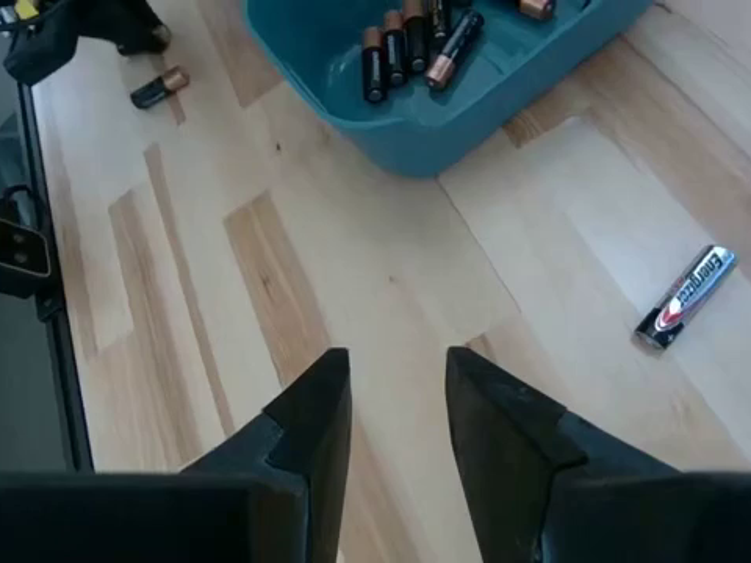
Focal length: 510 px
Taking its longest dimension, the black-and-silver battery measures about five centimetres.
